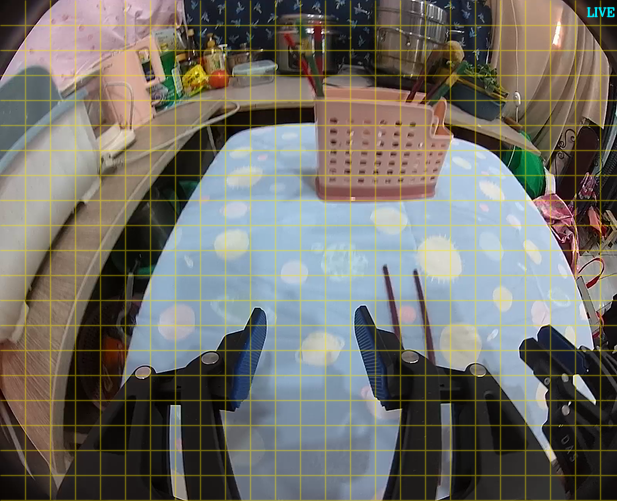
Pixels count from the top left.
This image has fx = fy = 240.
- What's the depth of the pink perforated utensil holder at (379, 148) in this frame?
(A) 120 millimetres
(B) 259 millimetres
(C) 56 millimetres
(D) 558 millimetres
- B
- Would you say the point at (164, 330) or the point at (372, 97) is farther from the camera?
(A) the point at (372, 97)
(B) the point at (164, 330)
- A
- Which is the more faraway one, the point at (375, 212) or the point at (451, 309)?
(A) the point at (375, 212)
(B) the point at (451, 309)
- A
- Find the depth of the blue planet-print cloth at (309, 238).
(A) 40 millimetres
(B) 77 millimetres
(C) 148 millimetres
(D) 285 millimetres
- D
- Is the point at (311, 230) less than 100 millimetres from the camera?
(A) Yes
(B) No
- B
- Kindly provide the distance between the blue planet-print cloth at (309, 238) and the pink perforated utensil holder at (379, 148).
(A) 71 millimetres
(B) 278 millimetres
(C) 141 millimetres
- C
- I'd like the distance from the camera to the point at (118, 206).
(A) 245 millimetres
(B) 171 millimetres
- A
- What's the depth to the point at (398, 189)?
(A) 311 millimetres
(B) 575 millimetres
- A
